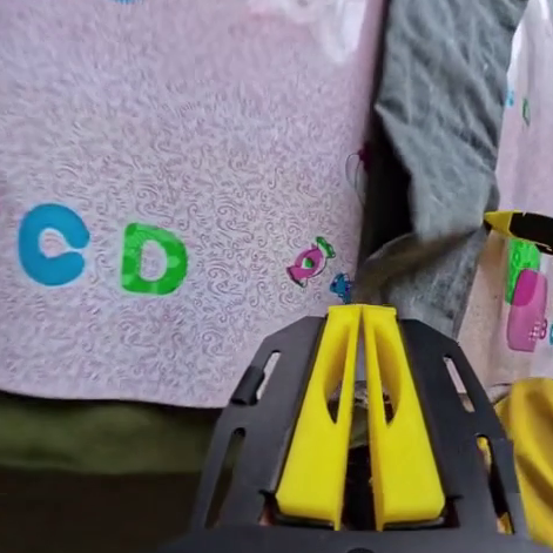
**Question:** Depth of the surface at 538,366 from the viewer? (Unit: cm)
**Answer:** 40.7 centimetres

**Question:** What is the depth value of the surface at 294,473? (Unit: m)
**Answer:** 0.063 metres

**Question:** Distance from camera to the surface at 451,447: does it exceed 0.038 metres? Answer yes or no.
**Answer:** Yes

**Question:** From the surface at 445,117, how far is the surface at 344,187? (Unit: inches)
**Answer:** 5.4 inches

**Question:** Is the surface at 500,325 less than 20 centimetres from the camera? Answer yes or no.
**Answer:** No

